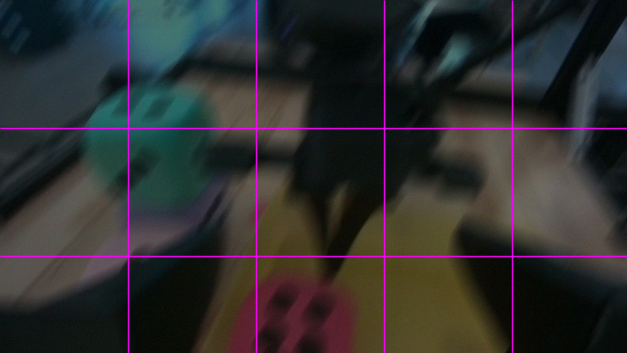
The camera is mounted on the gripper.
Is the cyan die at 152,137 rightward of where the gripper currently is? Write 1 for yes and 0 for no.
0

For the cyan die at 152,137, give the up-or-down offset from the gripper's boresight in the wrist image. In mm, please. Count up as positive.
4

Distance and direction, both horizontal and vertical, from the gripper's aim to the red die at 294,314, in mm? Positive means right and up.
(-25, -105)

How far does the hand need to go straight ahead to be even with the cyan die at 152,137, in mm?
134

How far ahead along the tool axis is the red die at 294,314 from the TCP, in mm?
75

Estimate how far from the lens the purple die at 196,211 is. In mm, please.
292

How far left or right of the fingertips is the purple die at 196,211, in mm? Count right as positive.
-120

